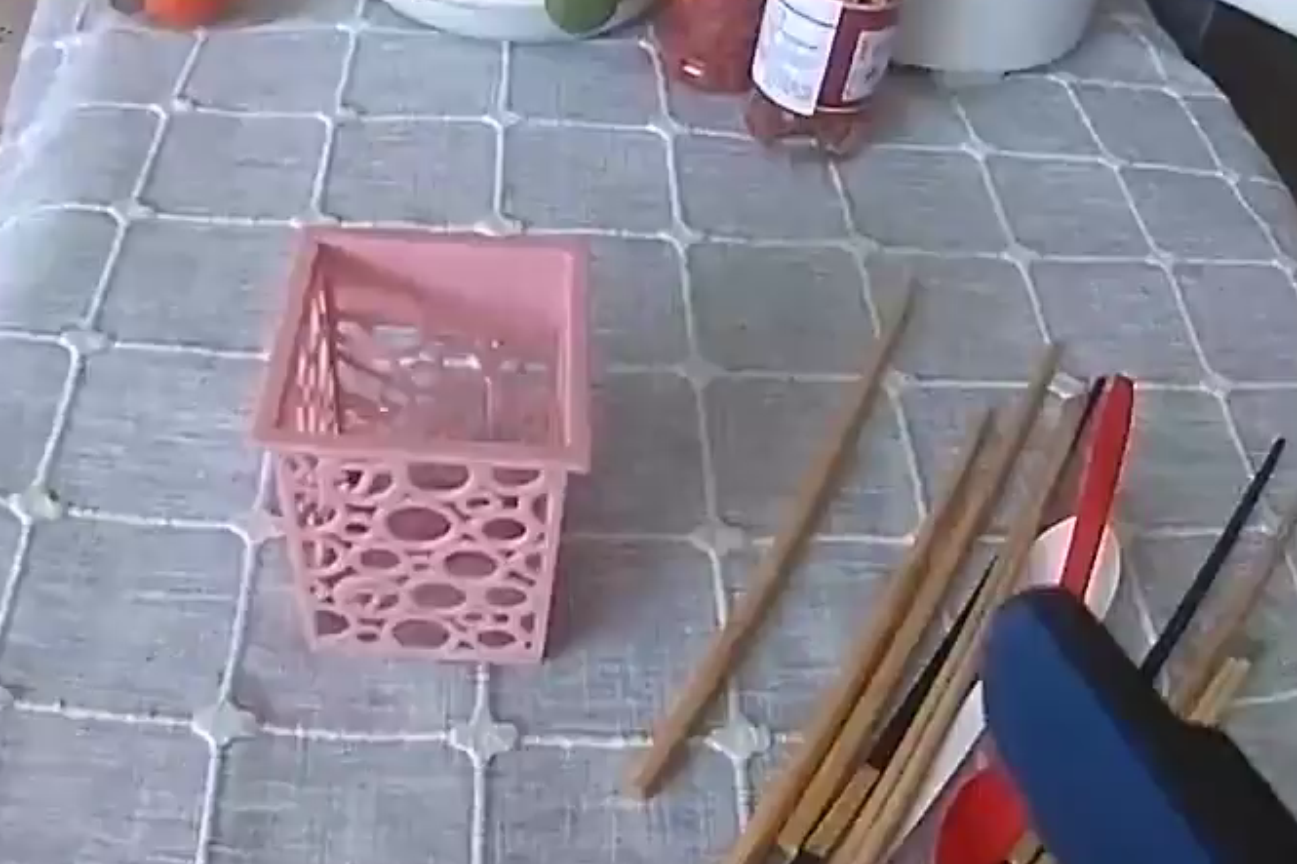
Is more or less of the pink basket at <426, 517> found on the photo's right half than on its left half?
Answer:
less
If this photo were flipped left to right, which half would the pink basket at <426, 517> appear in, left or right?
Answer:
right
